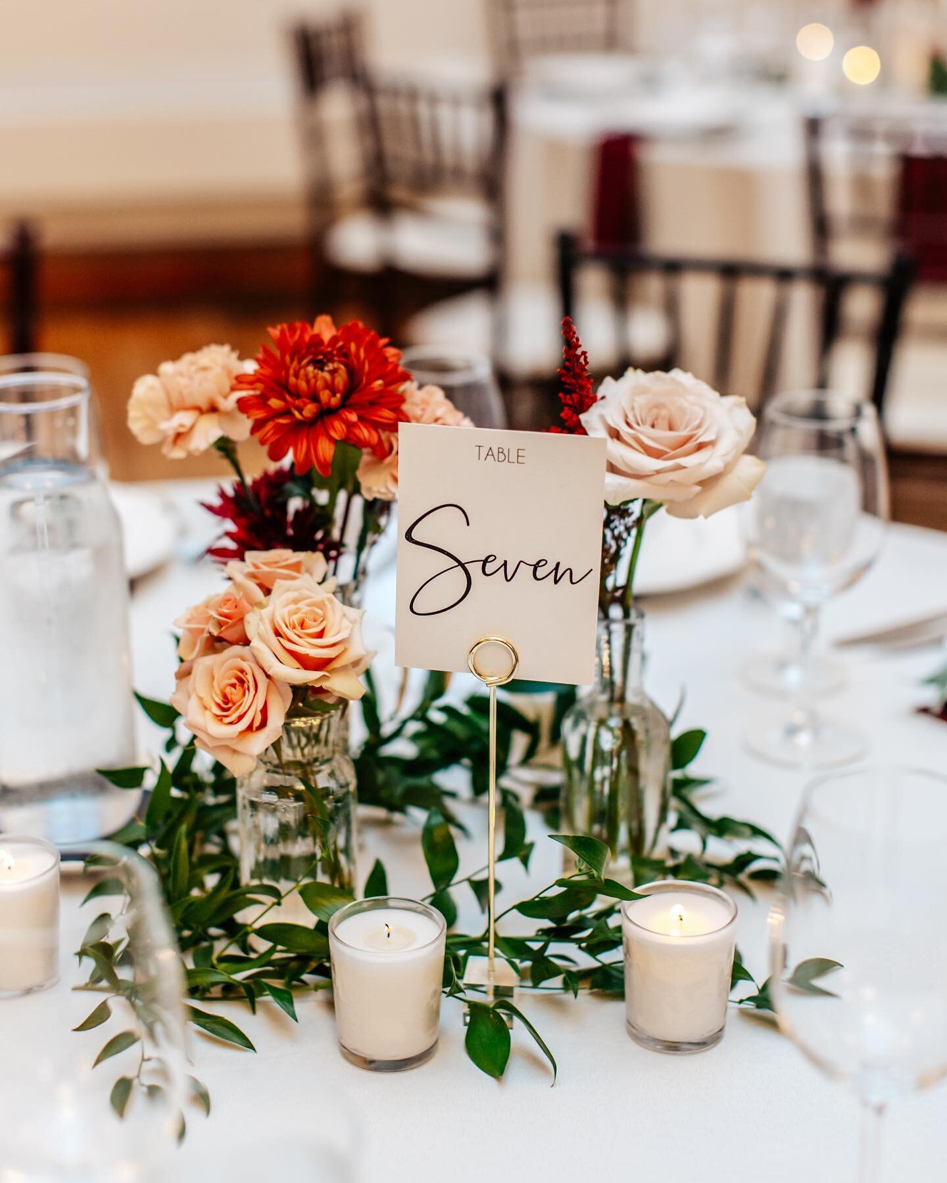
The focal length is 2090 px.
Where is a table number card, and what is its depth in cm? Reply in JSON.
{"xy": [497, 547], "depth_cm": 99.1}
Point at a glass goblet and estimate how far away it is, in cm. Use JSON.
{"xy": [813, 543], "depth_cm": 133.3}
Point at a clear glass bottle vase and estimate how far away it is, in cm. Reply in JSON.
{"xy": [618, 752], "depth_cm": 111.0}
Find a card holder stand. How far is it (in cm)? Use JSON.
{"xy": [492, 967], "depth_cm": 103.3}
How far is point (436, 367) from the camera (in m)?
1.389
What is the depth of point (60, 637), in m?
1.128
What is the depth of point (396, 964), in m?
0.964
